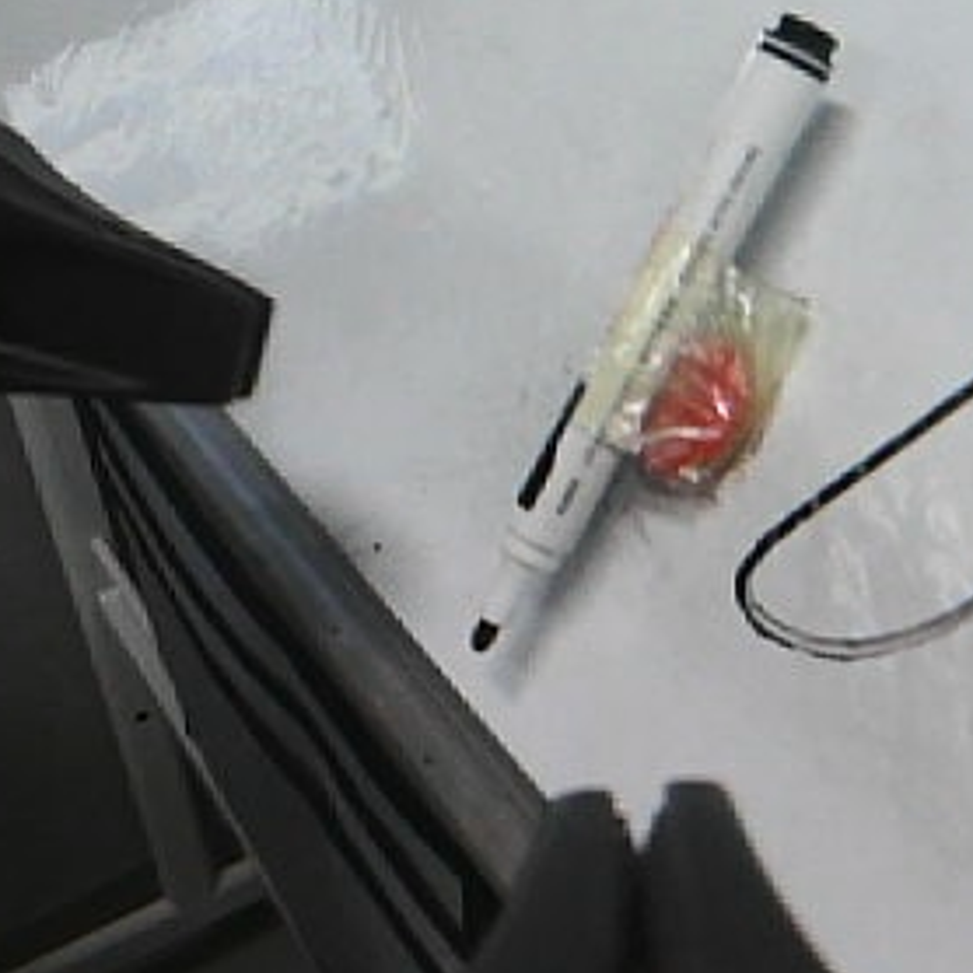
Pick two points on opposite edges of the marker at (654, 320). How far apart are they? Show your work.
True size: about 13.5 cm
Edges: (480, 648), (812, 24)
Size in the image = sqrt((812 - 480)^2 + (648 - 24)^2) = 707 px
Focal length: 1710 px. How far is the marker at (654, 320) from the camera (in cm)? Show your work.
Depth = focal length * true size / size in the image = 1710 * 13.5 / 707 = 32.7 cm
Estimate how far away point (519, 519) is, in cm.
33.4
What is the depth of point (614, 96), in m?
0.382
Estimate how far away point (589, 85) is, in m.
0.390
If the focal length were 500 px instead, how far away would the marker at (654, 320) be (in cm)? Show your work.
Depth = focal length * true size / size in the image = 500 * 13.5 / 707 = 9.5 cm
